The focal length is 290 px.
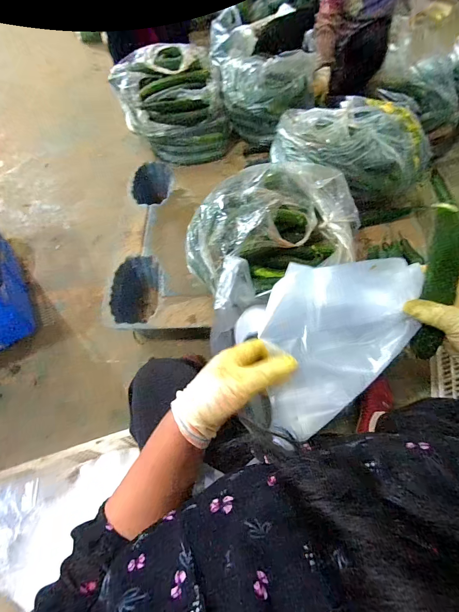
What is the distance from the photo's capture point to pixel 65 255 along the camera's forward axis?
111.2cm

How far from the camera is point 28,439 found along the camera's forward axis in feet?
2.76

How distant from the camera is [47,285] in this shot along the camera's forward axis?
104.3 centimetres

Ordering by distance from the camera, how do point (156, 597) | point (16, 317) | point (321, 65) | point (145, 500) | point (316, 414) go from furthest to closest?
point (321, 65) > point (16, 317) > point (316, 414) > point (145, 500) > point (156, 597)

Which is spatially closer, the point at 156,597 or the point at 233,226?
the point at 156,597

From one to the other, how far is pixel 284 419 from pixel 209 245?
52.4 centimetres

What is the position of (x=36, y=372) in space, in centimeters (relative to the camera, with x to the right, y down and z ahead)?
(-60.2, 20.7, 91.8)

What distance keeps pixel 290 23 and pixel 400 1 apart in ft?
1.67

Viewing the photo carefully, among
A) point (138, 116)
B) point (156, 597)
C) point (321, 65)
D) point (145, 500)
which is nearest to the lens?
point (156, 597)

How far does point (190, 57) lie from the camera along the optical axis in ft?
3.61

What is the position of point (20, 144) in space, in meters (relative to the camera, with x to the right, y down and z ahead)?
(-1.056, -0.816, 1.488)

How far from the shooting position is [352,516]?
282 millimetres

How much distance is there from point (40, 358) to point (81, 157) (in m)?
1.09

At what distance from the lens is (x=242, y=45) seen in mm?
1612

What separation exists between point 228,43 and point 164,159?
3.384ft

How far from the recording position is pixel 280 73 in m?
1.03

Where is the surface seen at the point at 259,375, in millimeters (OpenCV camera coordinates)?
(29, 69, 290)

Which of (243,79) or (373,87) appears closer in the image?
(243,79)

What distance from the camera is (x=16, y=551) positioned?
0.52 meters

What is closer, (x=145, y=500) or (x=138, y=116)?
(x=145, y=500)

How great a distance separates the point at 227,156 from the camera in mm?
1228

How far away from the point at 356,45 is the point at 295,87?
0.55 m

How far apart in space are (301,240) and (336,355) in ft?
1.67
